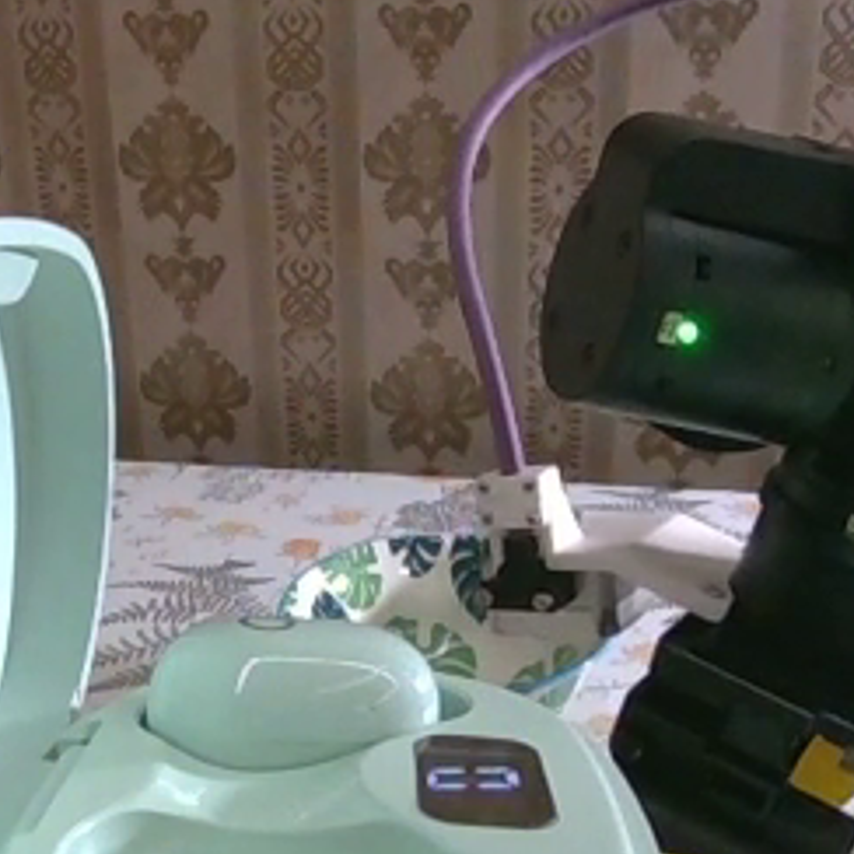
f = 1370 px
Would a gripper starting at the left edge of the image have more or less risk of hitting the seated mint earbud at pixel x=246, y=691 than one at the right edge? more
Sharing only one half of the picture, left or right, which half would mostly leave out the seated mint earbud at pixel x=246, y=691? right
